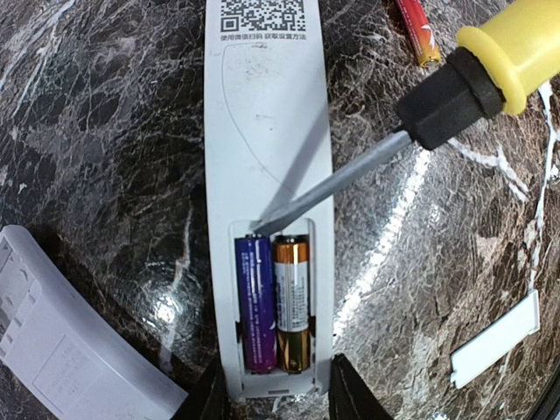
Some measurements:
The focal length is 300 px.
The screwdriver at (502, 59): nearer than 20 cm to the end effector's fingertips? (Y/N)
Y
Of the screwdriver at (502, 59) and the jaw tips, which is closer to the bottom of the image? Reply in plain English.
The jaw tips are nearer the bottom of the image than the screwdriver at (502, 59).
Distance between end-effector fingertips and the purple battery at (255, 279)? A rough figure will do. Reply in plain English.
Straight-line range from the fingertips to the purple battery at (255, 279): 4 cm.
